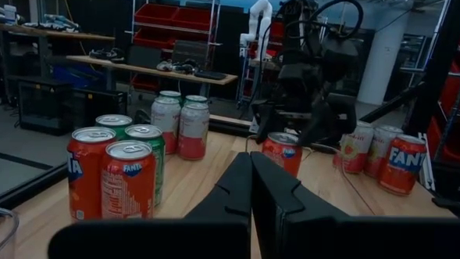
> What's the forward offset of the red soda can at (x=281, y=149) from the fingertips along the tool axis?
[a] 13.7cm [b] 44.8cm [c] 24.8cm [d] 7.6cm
[c]
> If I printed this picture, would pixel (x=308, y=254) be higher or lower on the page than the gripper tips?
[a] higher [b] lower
[b]
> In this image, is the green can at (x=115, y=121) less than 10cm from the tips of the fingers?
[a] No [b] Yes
[a]
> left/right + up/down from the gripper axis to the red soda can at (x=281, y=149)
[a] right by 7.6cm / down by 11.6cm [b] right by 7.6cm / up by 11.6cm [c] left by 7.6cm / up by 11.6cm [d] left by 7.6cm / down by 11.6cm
[a]
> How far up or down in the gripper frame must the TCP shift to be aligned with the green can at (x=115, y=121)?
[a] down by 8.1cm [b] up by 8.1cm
[a]
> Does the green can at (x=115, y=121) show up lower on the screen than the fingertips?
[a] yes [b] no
[b]
